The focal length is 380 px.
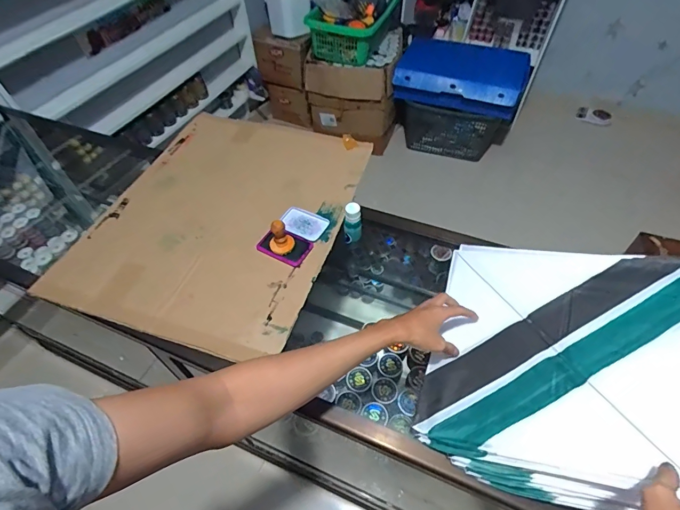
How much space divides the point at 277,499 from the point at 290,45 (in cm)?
237.4

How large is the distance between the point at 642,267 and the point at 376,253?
3.124ft

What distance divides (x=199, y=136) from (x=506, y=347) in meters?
0.909

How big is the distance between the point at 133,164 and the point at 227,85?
1.030m

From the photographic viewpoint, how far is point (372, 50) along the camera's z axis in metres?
2.196

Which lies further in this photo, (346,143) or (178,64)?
(178,64)

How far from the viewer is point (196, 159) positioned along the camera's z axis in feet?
3.349

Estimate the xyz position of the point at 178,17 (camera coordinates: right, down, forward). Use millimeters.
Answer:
(-776, -1141, 1847)

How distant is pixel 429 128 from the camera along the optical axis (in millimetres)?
2337

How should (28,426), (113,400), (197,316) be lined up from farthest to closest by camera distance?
(197,316), (113,400), (28,426)

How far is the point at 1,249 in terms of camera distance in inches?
42.55

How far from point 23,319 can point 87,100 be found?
0.862 meters

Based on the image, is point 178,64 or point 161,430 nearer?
point 161,430

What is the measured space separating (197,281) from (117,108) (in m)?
1.272

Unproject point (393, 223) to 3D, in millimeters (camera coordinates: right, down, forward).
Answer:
(116, -67, 831)

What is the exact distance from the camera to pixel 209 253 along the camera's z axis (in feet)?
2.578

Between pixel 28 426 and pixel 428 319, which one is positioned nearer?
pixel 28 426

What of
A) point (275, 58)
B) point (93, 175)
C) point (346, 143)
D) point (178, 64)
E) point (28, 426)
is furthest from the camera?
point (275, 58)

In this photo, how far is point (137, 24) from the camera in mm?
1617

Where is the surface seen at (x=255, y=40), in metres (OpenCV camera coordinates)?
(-0.531, -1.344, 2.407)

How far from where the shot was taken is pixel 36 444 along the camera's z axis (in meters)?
0.240

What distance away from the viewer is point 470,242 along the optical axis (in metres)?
0.789

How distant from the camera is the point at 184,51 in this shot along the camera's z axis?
1949 millimetres
